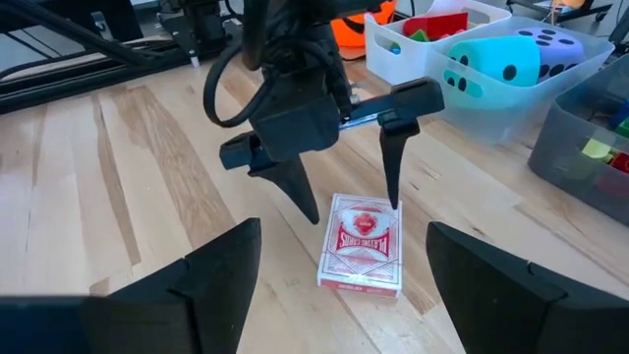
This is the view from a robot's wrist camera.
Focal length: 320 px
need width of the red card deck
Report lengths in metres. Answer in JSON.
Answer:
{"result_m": 0.066}
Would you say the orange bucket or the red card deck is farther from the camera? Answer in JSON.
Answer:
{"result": "orange bucket"}
